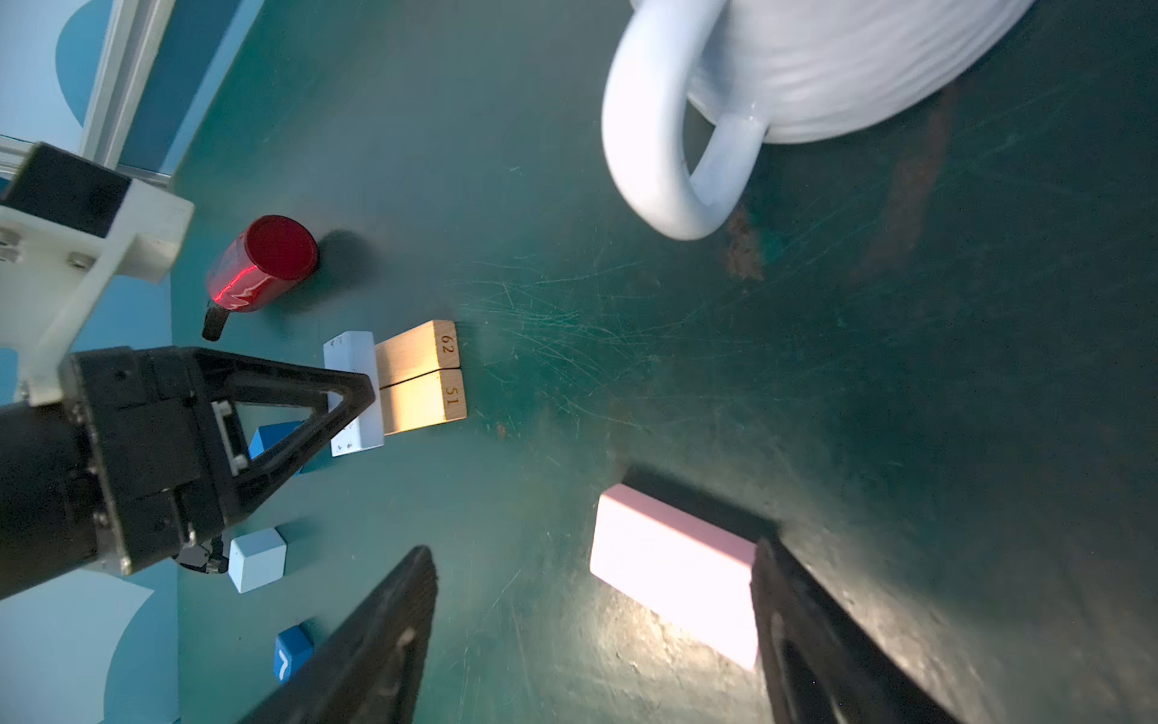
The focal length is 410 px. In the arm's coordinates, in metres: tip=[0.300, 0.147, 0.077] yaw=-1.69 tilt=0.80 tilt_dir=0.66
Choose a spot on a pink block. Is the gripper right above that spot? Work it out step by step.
Pink block: at (673, 574)
Spot straight below the gripper: (685, 490)
Offset right in the image: about 0.001 m
Offset up in the image: about -0.023 m
Image right, in the arm's axes = (cos(yaw), sin(yaw)) = (cos(-1.69), sin(-1.69)) = (-0.119, -0.993)
Image up, in the arm's axes = (-sin(yaw), cos(yaw)) = (0.993, -0.119)
Move = offset right * image right + offset up * image up = 0.001 * (-0.119, -0.993) + (-0.023) * (0.993, -0.119) = (-0.023, 0.002) m
Goal = tip + move = (0.300, 0.147) + (-0.023, 0.002) = (0.277, 0.149) m
Length of the move = sqrt((-0.023)^2 + 0.002^2) = 0.023 m
Lined up (within 0.02 m)? 0.023 >= 0.02, so no
